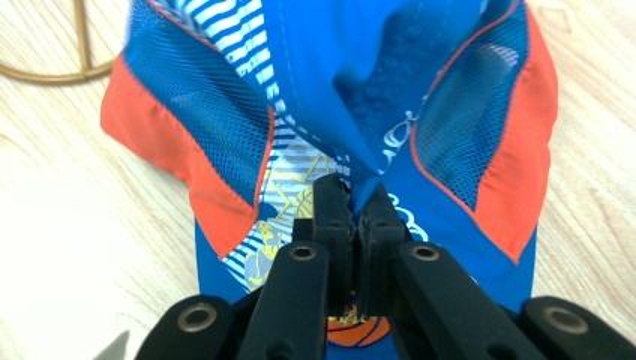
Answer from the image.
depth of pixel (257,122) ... 135 millimeters
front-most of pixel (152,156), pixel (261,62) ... pixel (261,62)
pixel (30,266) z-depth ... 171 millimeters
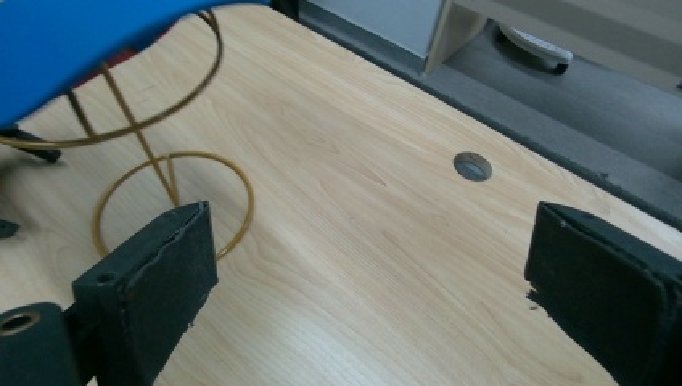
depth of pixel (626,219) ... 404 millimeters
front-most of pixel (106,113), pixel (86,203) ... pixel (86,203)
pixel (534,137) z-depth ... 1377 millimeters
